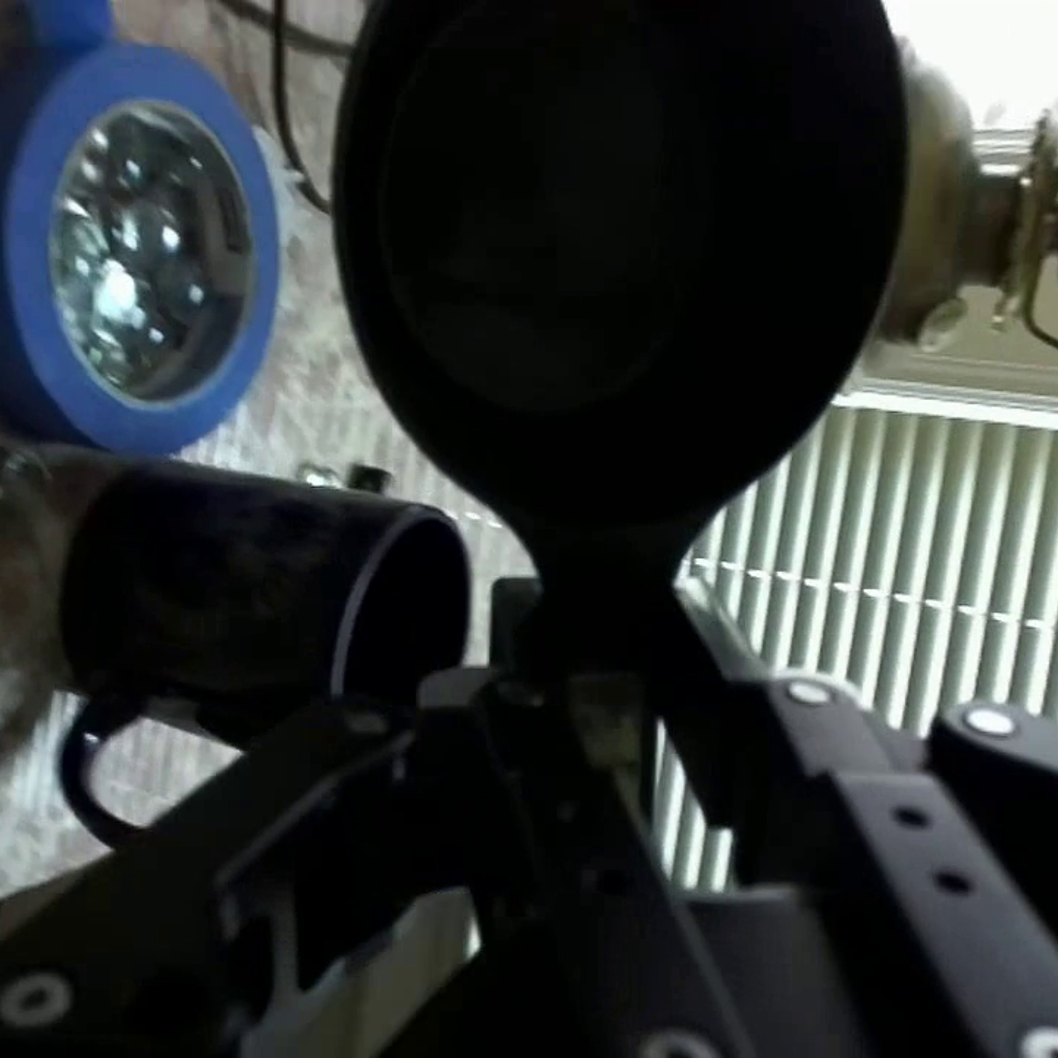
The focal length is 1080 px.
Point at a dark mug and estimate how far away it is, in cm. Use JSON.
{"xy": [265, 597], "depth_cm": 27.9}
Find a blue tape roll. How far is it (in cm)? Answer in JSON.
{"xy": [49, 97], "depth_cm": 24.8}
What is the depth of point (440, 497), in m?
0.521
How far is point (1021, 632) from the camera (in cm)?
66.5
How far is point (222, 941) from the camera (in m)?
0.090
